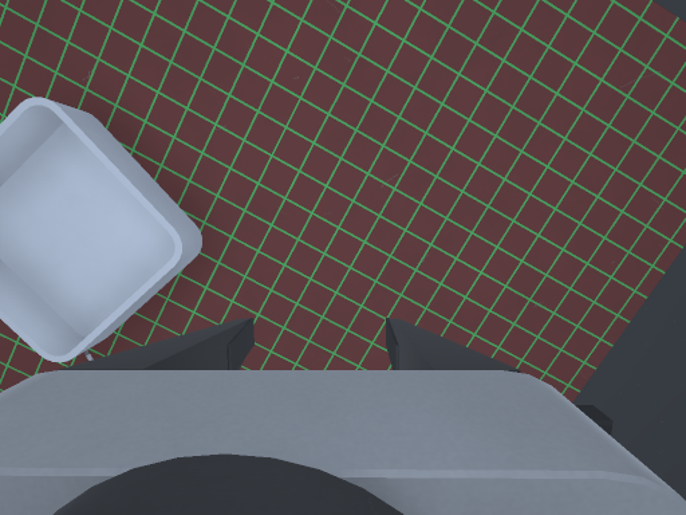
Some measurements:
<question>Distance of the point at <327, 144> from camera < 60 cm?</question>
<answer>yes</answer>
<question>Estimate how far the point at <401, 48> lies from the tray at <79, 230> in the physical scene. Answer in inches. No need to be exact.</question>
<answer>13 in</answer>
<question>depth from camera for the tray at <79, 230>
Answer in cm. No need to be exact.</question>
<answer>34 cm</answer>
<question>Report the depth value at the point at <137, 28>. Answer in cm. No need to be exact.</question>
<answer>31 cm</answer>
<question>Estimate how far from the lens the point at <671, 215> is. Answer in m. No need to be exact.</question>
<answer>0.34 m</answer>
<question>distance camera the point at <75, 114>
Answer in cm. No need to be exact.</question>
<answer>29 cm</answer>
